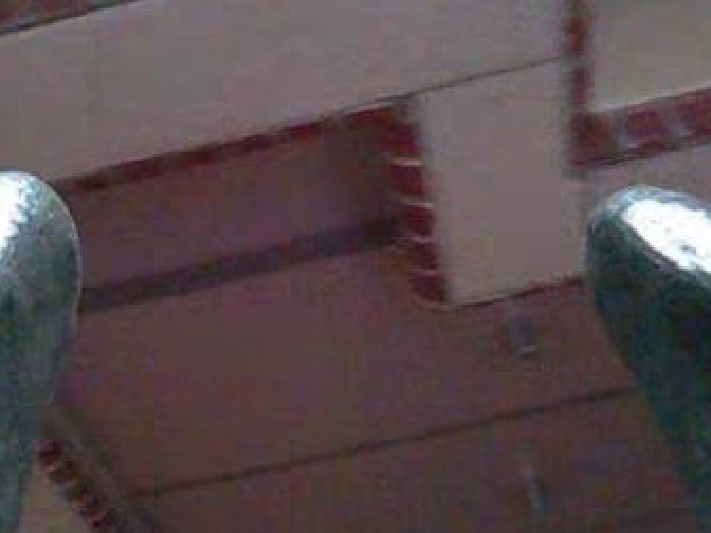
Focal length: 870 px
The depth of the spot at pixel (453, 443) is 56.0 cm.
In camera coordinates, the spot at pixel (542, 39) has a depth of 27.2 cm.
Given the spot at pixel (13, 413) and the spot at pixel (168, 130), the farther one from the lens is the spot at pixel (168, 130).
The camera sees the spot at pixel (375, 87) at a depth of 27.6 cm.
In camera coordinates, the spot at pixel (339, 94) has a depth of 27.6 cm.
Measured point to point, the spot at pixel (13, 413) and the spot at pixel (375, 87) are 21.2 cm apart.
